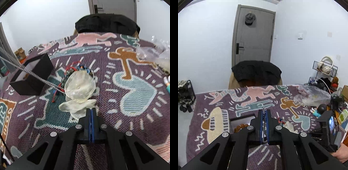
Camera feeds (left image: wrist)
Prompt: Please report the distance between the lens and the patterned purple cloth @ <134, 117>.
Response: It's about 11.0 cm away.

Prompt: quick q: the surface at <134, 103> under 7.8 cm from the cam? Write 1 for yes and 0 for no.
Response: 0

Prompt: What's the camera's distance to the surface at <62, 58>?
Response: Depth: 28.8 cm.

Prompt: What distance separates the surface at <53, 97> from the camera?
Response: 16.7 cm.

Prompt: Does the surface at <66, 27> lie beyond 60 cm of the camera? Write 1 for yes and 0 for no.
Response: 1

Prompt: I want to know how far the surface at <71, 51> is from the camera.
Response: Estimated at 31.3 cm.

